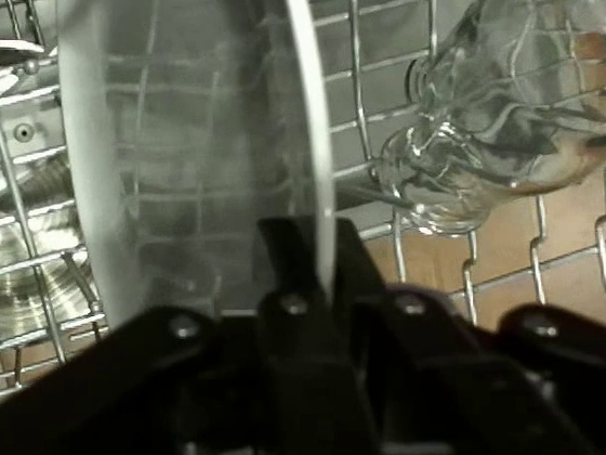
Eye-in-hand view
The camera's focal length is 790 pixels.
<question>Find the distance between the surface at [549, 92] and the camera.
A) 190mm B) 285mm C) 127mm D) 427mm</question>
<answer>B</answer>
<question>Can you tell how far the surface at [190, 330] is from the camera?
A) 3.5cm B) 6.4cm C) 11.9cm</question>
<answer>C</answer>
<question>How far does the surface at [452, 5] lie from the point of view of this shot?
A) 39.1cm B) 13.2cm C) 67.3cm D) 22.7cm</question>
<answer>A</answer>
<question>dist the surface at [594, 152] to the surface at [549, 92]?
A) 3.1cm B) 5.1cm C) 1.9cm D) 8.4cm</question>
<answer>A</answer>
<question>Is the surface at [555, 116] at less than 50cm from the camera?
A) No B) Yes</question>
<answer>B</answer>
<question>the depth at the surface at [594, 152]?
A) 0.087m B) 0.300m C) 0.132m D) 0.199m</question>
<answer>B</answer>
